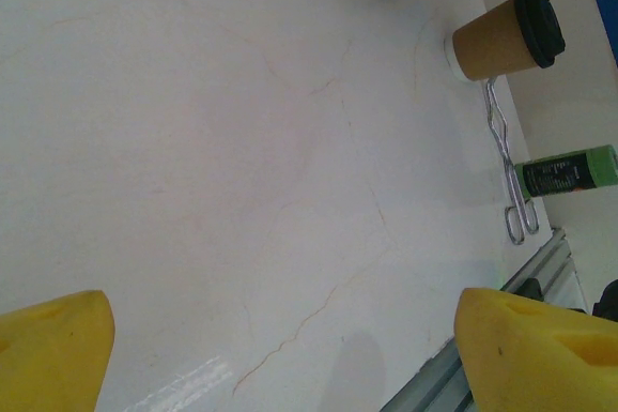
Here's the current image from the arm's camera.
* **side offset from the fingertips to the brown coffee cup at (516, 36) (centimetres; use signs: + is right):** +24.3
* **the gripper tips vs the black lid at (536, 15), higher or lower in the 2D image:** lower
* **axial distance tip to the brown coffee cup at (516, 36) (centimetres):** 37.1
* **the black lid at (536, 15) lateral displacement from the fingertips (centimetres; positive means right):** +25.6
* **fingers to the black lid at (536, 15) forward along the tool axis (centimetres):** 36.9
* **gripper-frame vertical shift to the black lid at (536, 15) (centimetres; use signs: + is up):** +1.7
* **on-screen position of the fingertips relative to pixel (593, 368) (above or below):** above
